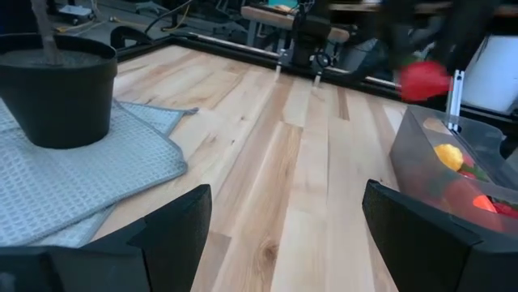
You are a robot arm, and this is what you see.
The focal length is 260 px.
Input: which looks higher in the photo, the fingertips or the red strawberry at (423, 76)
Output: The red strawberry at (423, 76) is higher in the photo.
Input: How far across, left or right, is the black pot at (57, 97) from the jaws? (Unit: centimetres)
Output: Close to 21.5 centimetres to the left.
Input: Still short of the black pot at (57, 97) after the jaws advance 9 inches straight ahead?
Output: no
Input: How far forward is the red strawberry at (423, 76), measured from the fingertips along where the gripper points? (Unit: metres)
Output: About 0.153 metres.
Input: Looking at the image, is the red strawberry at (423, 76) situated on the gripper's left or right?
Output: It's right for the red strawberry at (423, 76).
